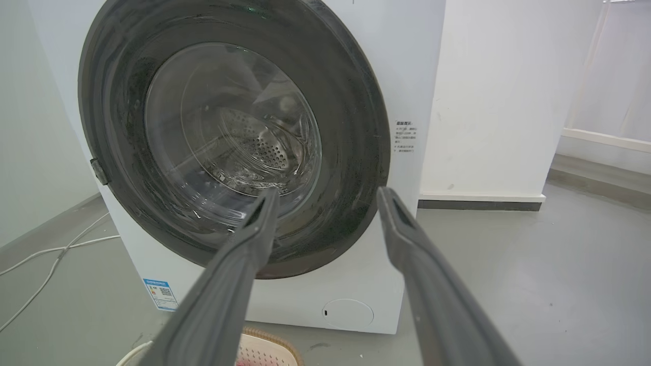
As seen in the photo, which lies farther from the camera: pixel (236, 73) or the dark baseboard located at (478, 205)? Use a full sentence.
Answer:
When pixel (236, 73) and the dark baseboard located at (478, 205) are compared by camera distance, the farther is the dark baseboard located at (478, 205).
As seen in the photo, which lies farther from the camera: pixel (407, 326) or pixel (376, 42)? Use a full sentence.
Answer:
When pixel (407, 326) and pixel (376, 42) are compared by camera distance, the farther is pixel (407, 326).
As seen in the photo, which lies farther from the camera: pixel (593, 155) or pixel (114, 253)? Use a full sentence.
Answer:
When pixel (593, 155) and pixel (114, 253) are compared by camera distance, the farther is pixel (593, 155).
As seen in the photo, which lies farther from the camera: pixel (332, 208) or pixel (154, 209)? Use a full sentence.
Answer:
When pixel (332, 208) and pixel (154, 209) are compared by camera distance, the farther is pixel (154, 209).
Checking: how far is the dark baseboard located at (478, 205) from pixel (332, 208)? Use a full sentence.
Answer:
Measured point to point, the dark baseboard located at (478, 205) and pixel (332, 208) are 36.5 in apart.
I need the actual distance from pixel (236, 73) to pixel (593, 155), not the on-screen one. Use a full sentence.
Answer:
The real-world distance between pixel (236, 73) and pixel (593, 155) is approximately 69.2 in.
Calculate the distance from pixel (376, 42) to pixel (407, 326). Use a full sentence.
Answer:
In the real scene, pixel (376, 42) and pixel (407, 326) are separated by 24.1 in, point to point.
